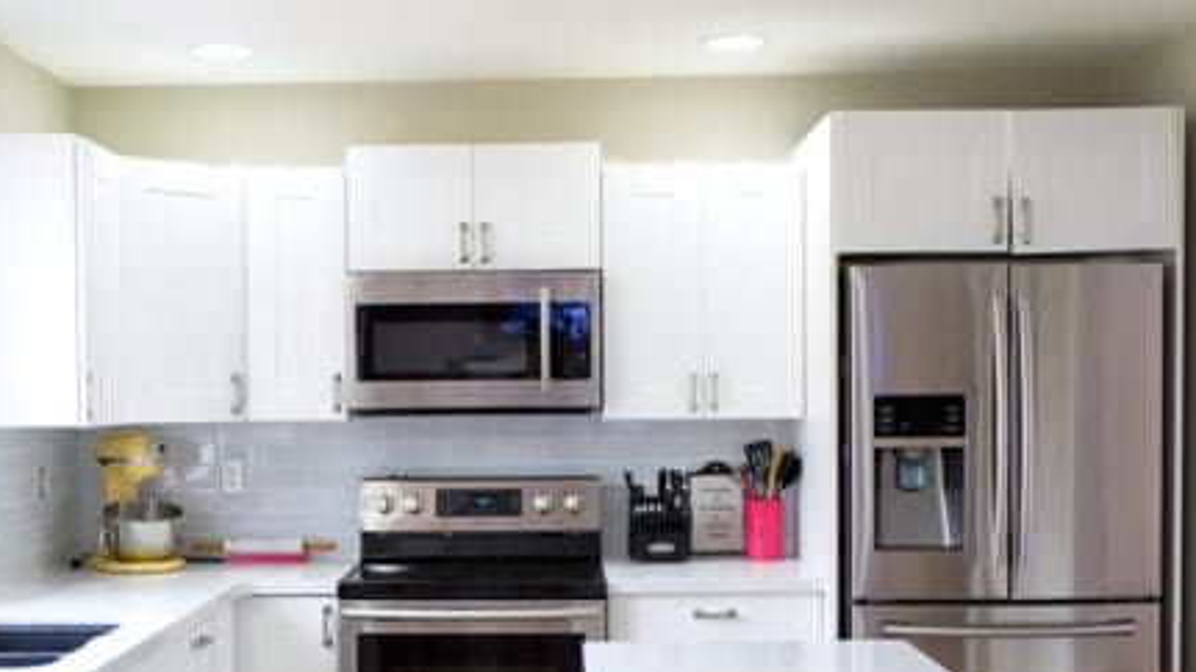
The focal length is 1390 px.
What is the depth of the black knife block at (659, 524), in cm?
420.7
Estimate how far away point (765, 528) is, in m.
4.273
